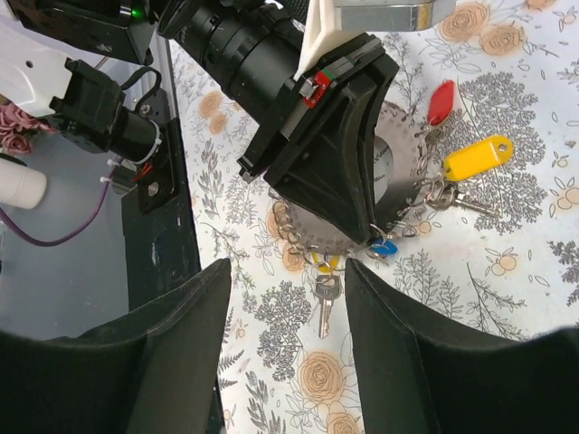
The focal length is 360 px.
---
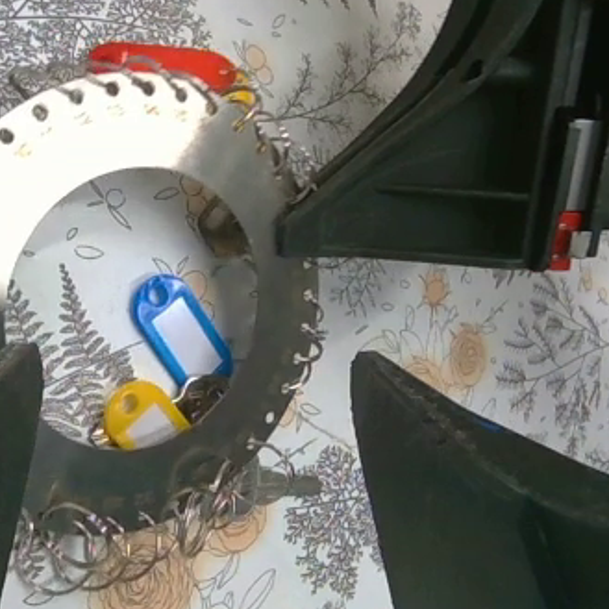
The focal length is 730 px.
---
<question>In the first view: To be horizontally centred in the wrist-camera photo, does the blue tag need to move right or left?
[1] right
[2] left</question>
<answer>[2]</answer>
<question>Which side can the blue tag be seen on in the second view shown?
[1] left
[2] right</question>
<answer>[1]</answer>
